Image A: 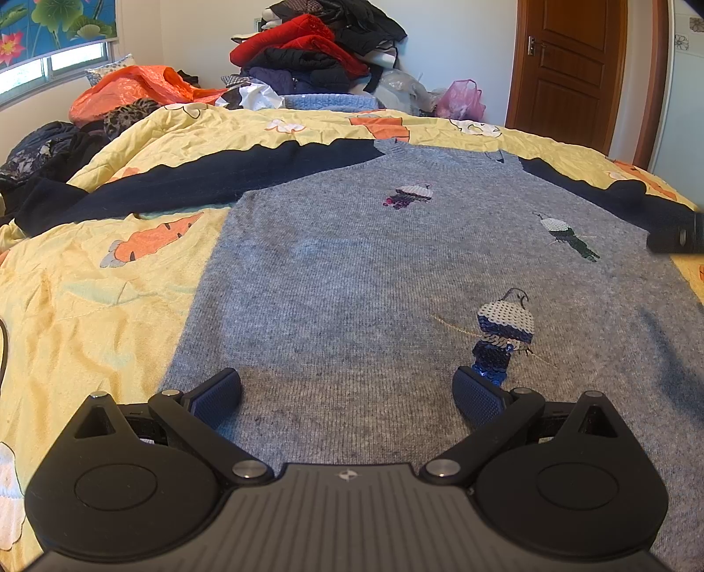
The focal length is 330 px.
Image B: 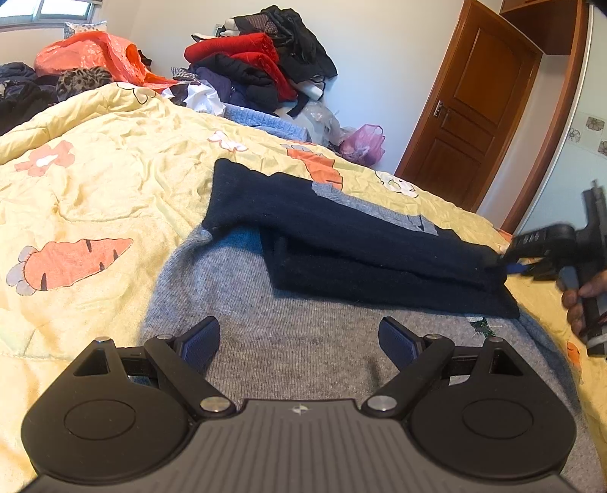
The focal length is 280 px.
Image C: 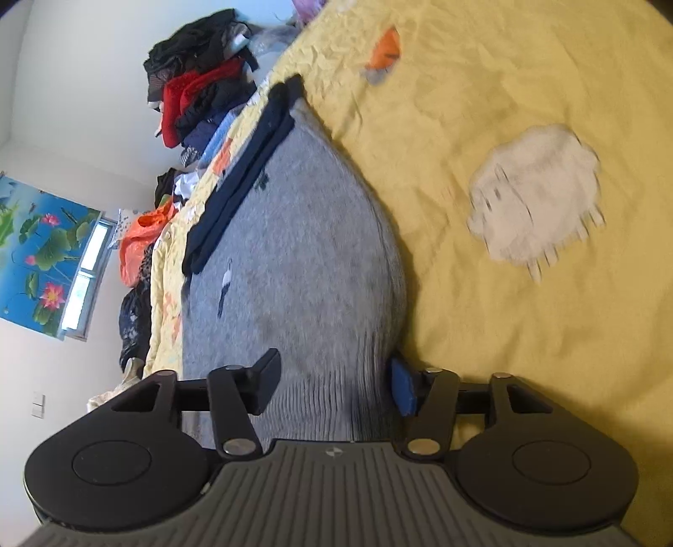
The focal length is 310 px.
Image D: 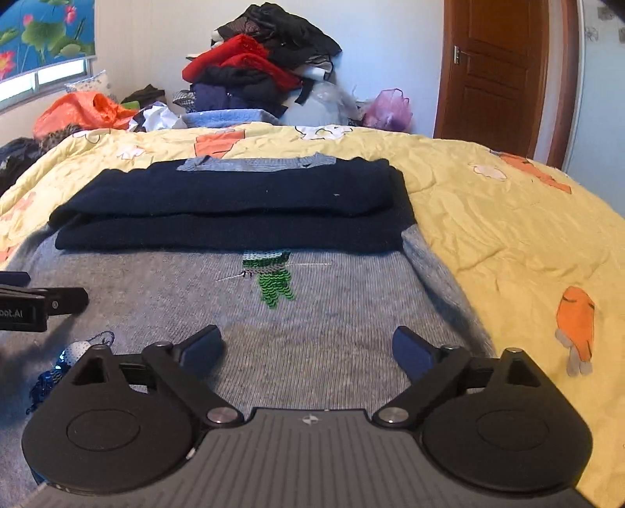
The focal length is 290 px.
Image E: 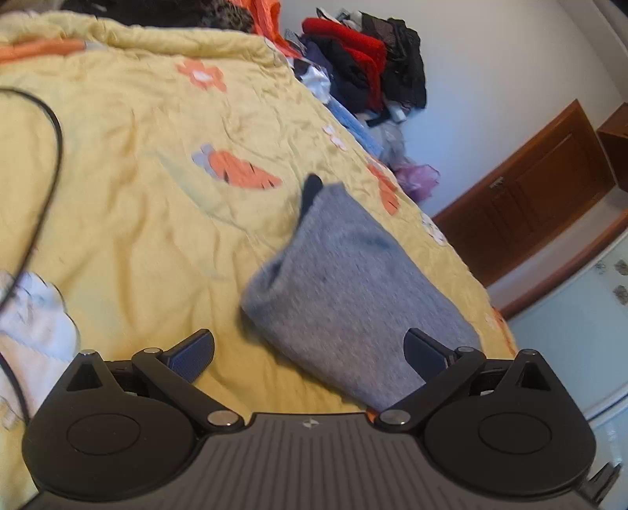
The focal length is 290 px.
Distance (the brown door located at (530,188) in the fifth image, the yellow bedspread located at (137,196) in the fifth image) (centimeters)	267
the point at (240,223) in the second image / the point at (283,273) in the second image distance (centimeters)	5
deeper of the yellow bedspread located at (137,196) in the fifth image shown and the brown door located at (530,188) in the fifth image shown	brown door
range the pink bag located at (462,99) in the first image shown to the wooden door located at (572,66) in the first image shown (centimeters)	98
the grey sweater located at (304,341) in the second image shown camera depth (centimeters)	16
